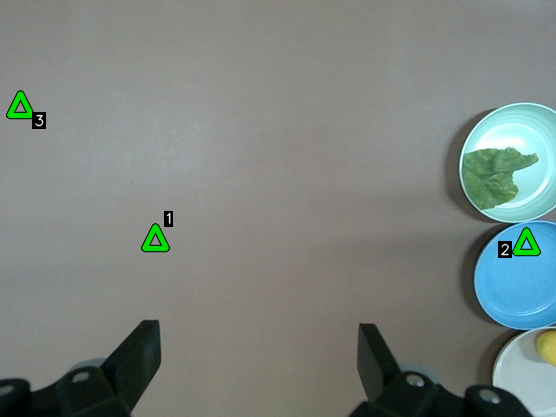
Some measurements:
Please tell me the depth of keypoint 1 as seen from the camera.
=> about 59.4 cm
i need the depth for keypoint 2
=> about 58.3 cm
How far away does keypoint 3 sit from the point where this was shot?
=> about 56.5 cm
